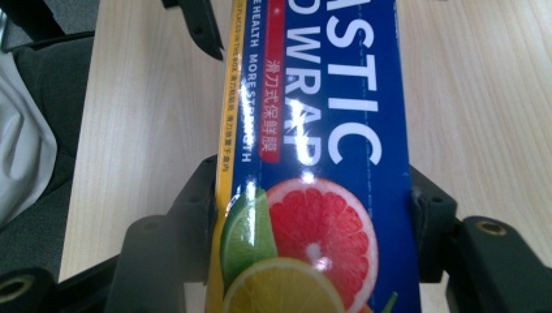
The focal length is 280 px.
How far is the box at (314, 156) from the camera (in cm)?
6.7
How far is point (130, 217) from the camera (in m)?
0.193
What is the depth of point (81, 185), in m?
0.201
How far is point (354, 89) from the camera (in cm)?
6.9
